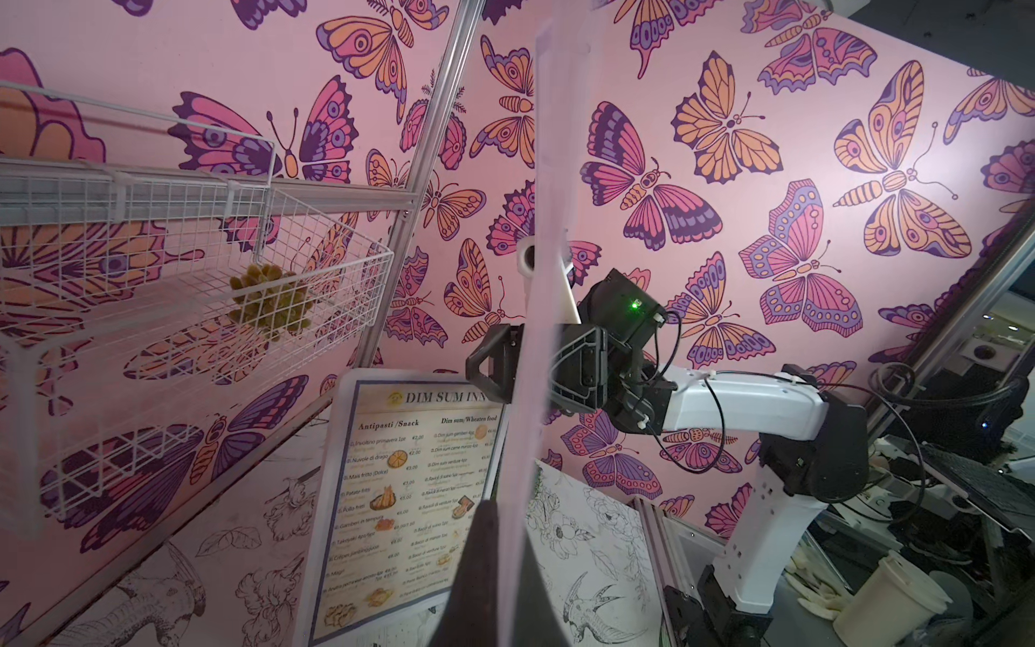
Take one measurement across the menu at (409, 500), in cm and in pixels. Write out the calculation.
Physical size: about 28.5 cm
Edge pixels: (389, 611), (431, 381)
Size in pixels = sqrt((431 - 389)^2 + (611 - 381)^2) = 234 px
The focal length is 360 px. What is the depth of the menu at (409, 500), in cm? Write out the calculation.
Depth = focal length * physical size / size in pixels = 360 * 28.5 / 234 = 43.8 cm
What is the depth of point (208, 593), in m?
0.407
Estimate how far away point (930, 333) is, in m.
0.667
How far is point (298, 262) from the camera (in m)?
0.522
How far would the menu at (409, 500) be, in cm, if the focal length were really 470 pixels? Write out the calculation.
Depth = focal length * physical size / size in pixels = 470 * 28.5 / 234 = 57.2 cm
